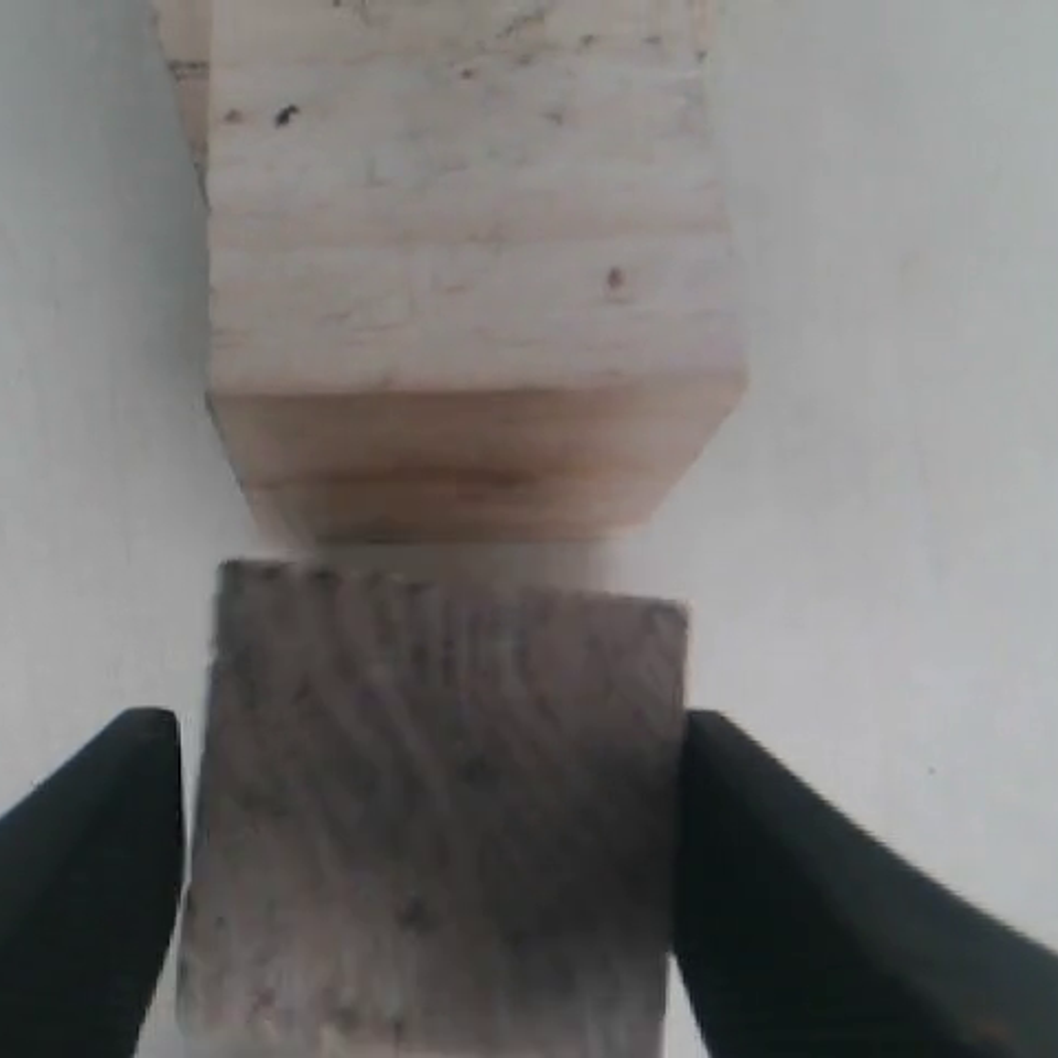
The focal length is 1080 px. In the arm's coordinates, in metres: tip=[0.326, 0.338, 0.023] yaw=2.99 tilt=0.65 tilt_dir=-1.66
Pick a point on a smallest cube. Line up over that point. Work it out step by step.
Smallest cube: pixel (433, 818)
Going straight down, the gripper lands at: (412, 776)
Error right in the picture ≈ 0.003 m
Error up in the picture ≈ -0.005 m
Picture right, in the arm's axes = (cos(yaw), sin(yaw)) = (cos(2.99), sin(2.99)) = (-0.989, 0.151)
Picture up, in the arm's axes = (-sin(yaw), cos(yaw)) = (-0.151, -0.989)
Move = error right * picture right + error up * picture up = 0.003 * (-0.989, 0.151) + (-0.005) * (-0.151, -0.989) = (-0.002, 0.005) m
Target = tip + move = (0.326, 0.338) + (-0.002, 0.005) = (0.324, 0.343) m
Distance to move = sqrt((-0.002)^2 + 0.005^2) = 0.005 m
Lined up to begin with (within 0.02 m)? 0.005 < 0.02, so yes
